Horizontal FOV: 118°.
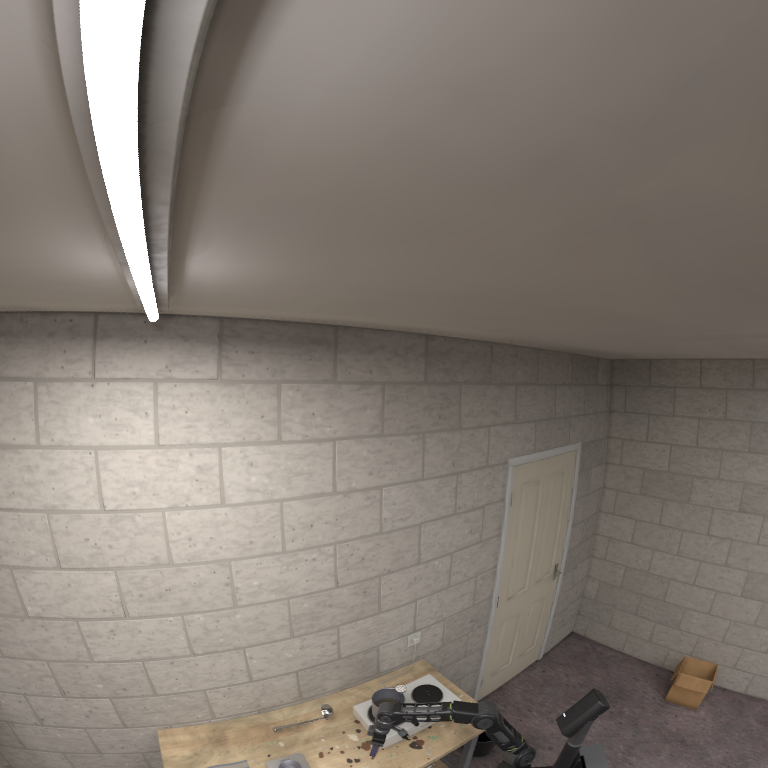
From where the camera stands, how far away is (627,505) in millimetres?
2588

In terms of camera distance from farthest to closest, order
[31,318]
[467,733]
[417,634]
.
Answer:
[417,634]
[467,733]
[31,318]

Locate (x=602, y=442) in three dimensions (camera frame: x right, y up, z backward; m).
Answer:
(1.842, -0.493, -2.752)

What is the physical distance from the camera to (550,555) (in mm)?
2402

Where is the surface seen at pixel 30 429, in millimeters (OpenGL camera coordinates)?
(-1162, -150, -830)

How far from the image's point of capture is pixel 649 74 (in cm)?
13.8

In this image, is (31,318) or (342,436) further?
(342,436)

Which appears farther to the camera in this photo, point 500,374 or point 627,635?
point 627,635

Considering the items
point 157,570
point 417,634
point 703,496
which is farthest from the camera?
point 703,496

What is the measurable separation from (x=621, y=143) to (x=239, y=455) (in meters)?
1.328

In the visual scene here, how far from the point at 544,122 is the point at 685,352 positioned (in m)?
2.365

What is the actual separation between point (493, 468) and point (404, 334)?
922 mm

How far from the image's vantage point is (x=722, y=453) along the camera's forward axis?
1.920 m

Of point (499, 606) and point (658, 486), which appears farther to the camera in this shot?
point (658, 486)

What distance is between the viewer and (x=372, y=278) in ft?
2.443

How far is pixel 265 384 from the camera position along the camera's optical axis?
50.96 inches

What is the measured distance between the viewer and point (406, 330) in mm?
1581

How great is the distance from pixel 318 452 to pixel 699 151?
1.406 meters

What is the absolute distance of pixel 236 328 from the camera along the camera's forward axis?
1.229 metres

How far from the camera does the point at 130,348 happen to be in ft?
3.376

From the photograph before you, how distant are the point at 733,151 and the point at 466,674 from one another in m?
2.866

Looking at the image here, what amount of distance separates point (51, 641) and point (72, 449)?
0.835 meters

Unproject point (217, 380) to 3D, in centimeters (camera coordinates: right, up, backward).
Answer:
(-57.4, 1.2, -120.0)
